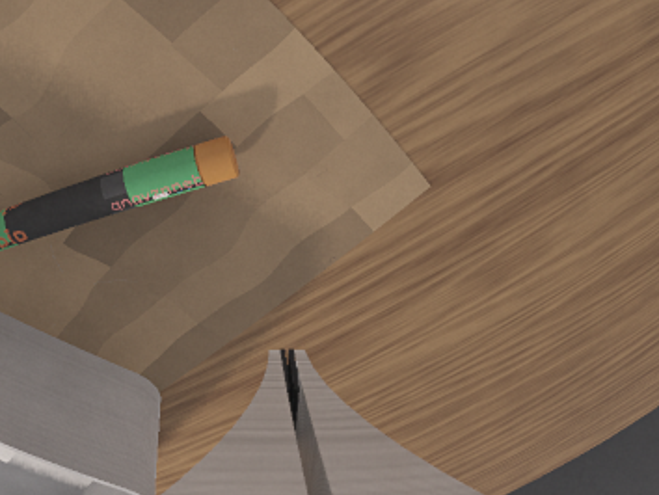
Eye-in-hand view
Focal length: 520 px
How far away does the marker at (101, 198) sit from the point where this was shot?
Roughly 19.7 centimetres.
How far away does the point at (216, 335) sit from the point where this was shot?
Roughly 27.1 centimetres.
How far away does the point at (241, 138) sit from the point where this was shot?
Roughly 21.4 centimetres.
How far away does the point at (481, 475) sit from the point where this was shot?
Roughly 42.0 centimetres.
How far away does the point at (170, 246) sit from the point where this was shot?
Roughly 23.6 centimetres.
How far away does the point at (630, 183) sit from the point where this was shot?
Roughly 27.3 centimetres.
